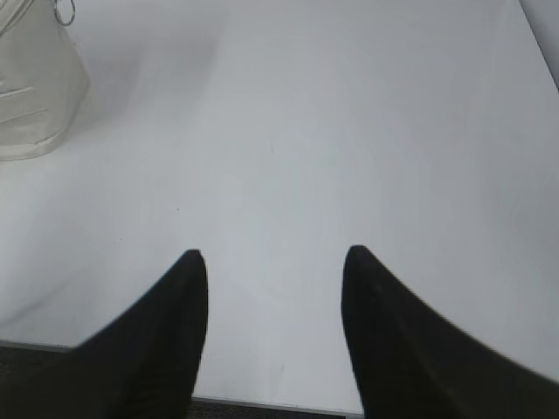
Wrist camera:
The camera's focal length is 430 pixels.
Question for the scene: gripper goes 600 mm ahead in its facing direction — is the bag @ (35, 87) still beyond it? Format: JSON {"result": false}
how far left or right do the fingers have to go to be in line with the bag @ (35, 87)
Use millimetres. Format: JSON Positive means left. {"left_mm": 199}
